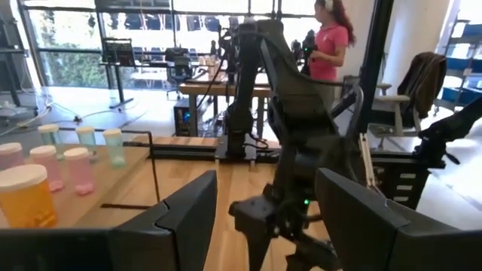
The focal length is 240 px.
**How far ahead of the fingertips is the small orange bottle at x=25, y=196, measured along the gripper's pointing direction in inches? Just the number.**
4.4

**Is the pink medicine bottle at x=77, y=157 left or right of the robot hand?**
left

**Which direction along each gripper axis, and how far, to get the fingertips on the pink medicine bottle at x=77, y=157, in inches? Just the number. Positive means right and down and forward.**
[-8.7, 2.9, 7.2]

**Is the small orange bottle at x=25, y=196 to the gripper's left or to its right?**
left

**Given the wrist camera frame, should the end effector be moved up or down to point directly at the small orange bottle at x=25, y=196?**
down

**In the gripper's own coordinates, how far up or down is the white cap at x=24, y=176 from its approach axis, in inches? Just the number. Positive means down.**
2.6

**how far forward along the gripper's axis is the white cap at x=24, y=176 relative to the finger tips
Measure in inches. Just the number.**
4.7

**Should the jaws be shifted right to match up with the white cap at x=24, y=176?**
no

